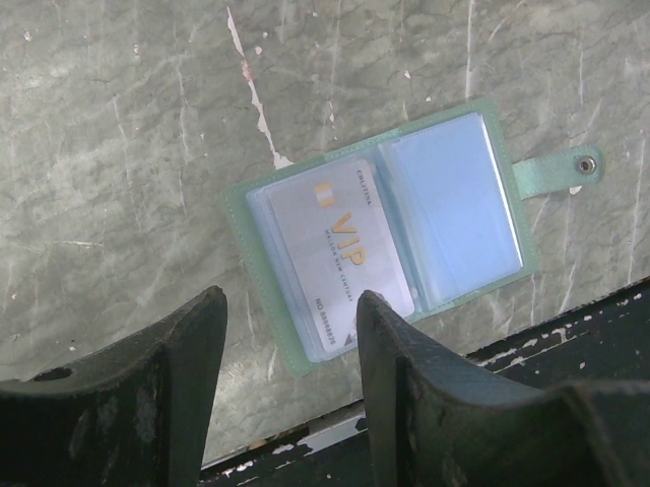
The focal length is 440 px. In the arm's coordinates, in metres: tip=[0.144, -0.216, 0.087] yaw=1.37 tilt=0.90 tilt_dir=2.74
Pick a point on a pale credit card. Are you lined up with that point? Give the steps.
Pale credit card: at (326, 203)
Where the gripper would land if lowered vertically: (259, 277)
Gap right in the picture ≈ 0.030 m
Gap up in the picture ≈ 0.038 m
Picture right, in the arm's axes = (cos(yaw), sin(yaw)) = (cos(1.37), sin(1.37)) = (0.199, 0.980)
Picture up, in the arm's axes = (-sin(yaw), cos(yaw)) = (-0.980, 0.199)
Move = gap right × picture right + gap up × picture up = 0.030 × (0.199, 0.980) + 0.038 × (-0.980, 0.199) = (-0.031, 0.037) m
Target = tip + move = (0.144, -0.216) + (-0.031, 0.037) = (0.113, -0.179) m
Distance to move = √((-0.031)² + 0.037²) = 0.048 m
Lined up (within 0.02 m)? 0.048 ≥ 0.02, so no
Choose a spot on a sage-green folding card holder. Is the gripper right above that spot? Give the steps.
Sage-green folding card holder: at (391, 217)
Where the gripper would land if lowered vertically: (259, 277)
Gap right in the picture ≈ 0.066 m
Gap up in the picture ≈ 0.032 m
Picture right, in the arm's axes = (cos(yaw), sin(yaw)) = (cos(1.37), sin(1.37)) = (0.199, 0.980)
Picture up, in the arm's axes = (-sin(yaw), cos(yaw)) = (-0.980, 0.199)
Move = gap right × picture right + gap up × picture up = 0.066 × (0.199, 0.980) + 0.032 × (-0.980, 0.199) = (-0.018, 0.071) m
Target = tip + move = (0.144, -0.216) + (-0.018, 0.071) = (0.126, -0.145) m
Distance to move = √((-0.018)² + 0.071²) = 0.073 m
Lined up (within 0.02 m)? 0.073 ≥ 0.02, so no
